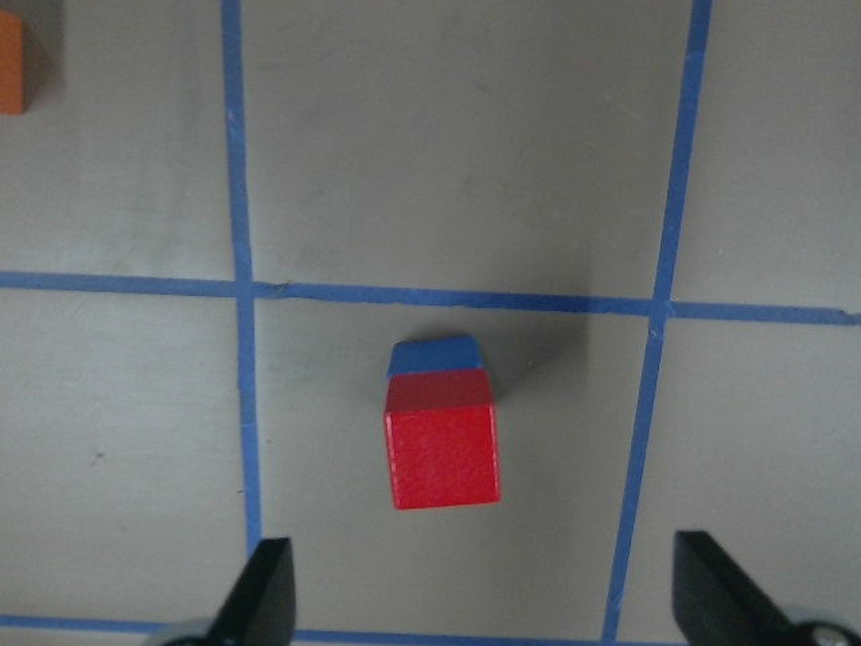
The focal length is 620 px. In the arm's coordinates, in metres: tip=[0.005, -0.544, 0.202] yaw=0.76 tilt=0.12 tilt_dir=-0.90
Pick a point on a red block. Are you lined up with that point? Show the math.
Red block: at (444, 455)
Going straight down, the gripper lands at: (463, 397)
Error right in the picture ≈ -0.009 m
Error up in the picture ≈ -0.024 m
Picture right, in the arm's axes = (cos(yaw), sin(yaw)) = (cos(0.76), sin(0.76)) = (0.725, 0.689)
Picture up, in the arm's axes = (-sin(yaw), cos(yaw)) = (-0.689, 0.725)
Move = error right × picture right + error up × picture up = -0.009 × (0.725, 0.689) + (-0.024) × (-0.689, 0.725) = (0.010, -0.024) m
Target = tip + move = (0.005, -0.544) + (0.010, -0.024) = (0.015, -0.568) m
Length of the move = √(0.010² + (-0.024)²) = 0.026 m
Lined up (within 0.02 m)? 0.026 ≥ 0.02, so no
